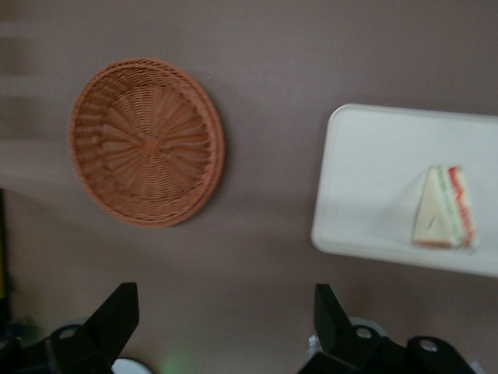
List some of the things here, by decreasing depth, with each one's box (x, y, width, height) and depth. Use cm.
1. brown wicker basket: [69, 59, 156, 168], 56.8 cm
2. white tray: [311, 104, 187, 172], 52.4 cm

